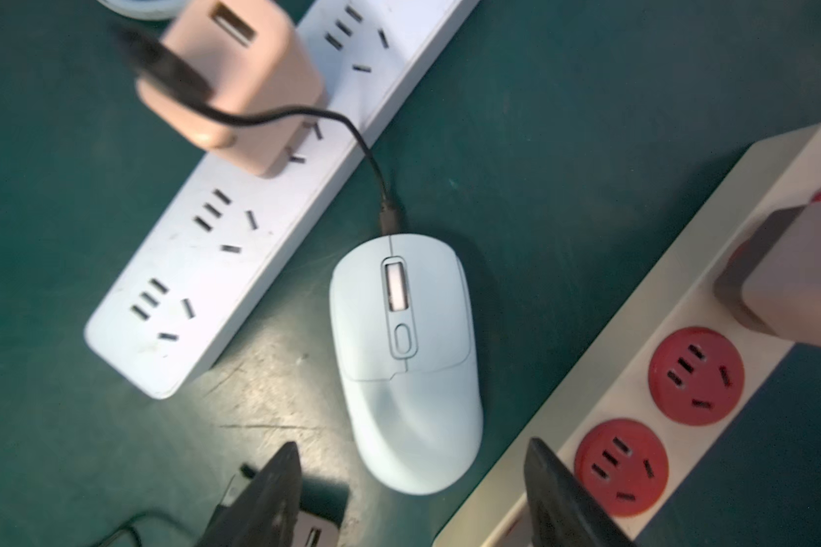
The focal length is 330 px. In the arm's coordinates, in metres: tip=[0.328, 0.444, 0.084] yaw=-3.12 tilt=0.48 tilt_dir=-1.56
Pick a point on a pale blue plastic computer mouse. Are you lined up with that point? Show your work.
Pale blue plastic computer mouse: pixel (406, 362)
Going straight down, the gripper lands at: (405, 417)
Gap right in the image: about 0.000 m
Gap up in the image: about 0.020 m
Image right, in the arm's axes = (cos(yaw), sin(yaw)) = (cos(-3.12), sin(-3.12)) = (-1.000, -0.022)
Image up, in the arm's axes = (-sin(yaw), cos(yaw)) = (0.022, -1.000)
Move = gap right * image right + gap up * image up = 0.000 * (-1.000, -0.022) + 0.020 * (0.022, -1.000) = (0.000, -0.020) m
Target = tip + move = (0.328, 0.444) + (0.000, -0.020) = (0.328, 0.424) m
Length of the move = sqrt(0.000^2 + (-0.020)^2) = 0.02000 m
Lined up (within 0.02 m)? 0.02000 >= 0.02, so no
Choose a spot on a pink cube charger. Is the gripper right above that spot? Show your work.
Pink cube charger: pixel (234, 82)
Going straight down, the gripper lands at: (405, 417)
Gap right in the image: about -0.046 m
Gap up in the image: about 0.098 m
Image right, in the arm's axes = (cos(yaw), sin(yaw)) = (cos(-3.12), sin(-3.12)) = (-1.000, -0.022)
Image up, in the arm's axes = (-sin(yaw), cos(yaw)) = (0.022, -1.000)
Move = gap right * image right + gap up * image up = -0.046 * (-1.000, -0.022) + 0.098 * (0.022, -1.000) = (0.048, -0.097) m
Target = tip + move = (0.328, 0.444) + (0.048, -0.097) = (0.376, 0.347) m
Length of the move = sqrt(0.048^2 + (-0.097)^2) = 0.108 m
Lined up (within 0.02 m)? 0.108 >= 0.02, so no
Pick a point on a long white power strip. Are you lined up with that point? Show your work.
Long white power strip: pixel (270, 215)
Going straight down, the gripper lands at: (405, 417)
Gap right in the image: about -0.055 m
Gap up in the image: about 0.075 m
Image right, in the arm's axes = (cos(yaw), sin(yaw)) = (cos(-3.12), sin(-3.12)) = (-1.000, -0.022)
Image up, in the arm's axes = (-sin(yaw), cos(yaw)) = (0.022, -1.000)
Move = gap right * image right + gap up * image up = -0.055 * (-1.000, -0.022) + 0.075 * (0.022, -1.000) = (0.057, -0.074) m
Target = tip + move = (0.328, 0.444) + (0.057, -0.074) = (0.385, 0.370) m
Length of the move = sqrt(0.057^2 + (-0.074)^2) = 0.093 m
Lined up (within 0.02 m)? 0.093 >= 0.02, so no
